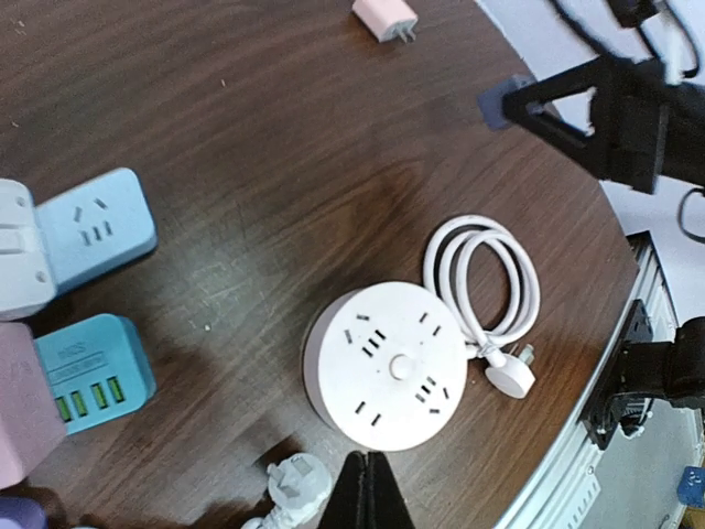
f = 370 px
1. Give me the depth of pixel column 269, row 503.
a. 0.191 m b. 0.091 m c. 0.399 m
a.
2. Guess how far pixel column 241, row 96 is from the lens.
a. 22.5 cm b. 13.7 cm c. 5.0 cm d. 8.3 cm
a.
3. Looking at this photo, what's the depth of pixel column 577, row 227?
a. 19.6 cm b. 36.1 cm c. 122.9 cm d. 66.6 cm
b.
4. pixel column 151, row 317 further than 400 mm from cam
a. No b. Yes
a.
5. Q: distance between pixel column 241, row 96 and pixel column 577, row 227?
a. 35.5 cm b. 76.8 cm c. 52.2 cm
a.
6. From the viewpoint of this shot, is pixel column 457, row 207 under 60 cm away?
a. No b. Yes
b.
